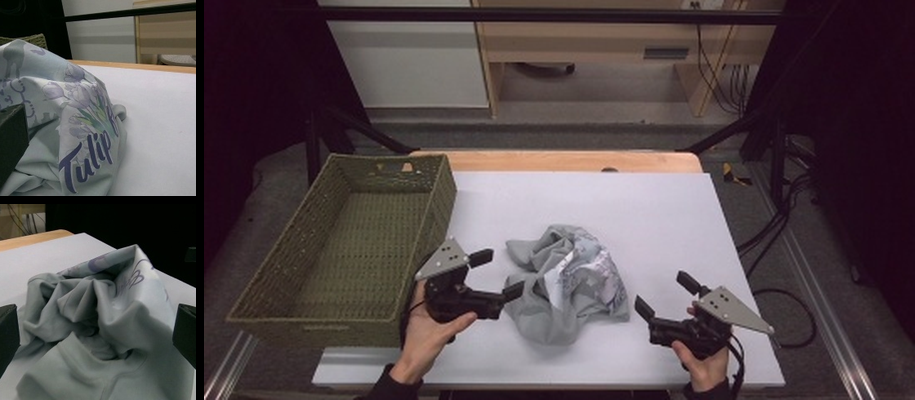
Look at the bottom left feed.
What's the range from the camera to the spot at pixel x=105, y=314 (cm)?
16.3 centimeters

Find which of the spot at pixel x=162, y=330 and the spot at pixel x=173, y=294 lies farther from the camera.
The spot at pixel x=173, y=294

Report the point-to-point distance between the spot at pixel x=105, y=314 and the spot at pixel x=154, y=389. In cm, please.
9.5 centimeters

